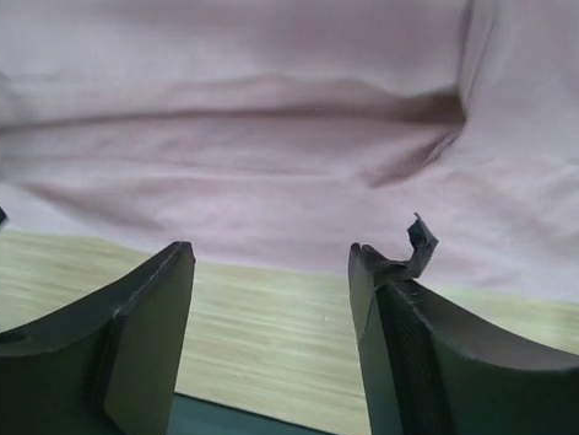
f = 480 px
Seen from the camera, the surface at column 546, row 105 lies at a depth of 178 millimeters.
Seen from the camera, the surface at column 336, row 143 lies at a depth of 210 millimeters.
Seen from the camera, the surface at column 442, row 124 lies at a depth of 194 millimeters.
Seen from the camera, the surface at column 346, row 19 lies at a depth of 177 millimeters.
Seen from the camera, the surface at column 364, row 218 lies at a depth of 237 millimeters.
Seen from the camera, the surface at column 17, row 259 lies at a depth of 388 millimeters.
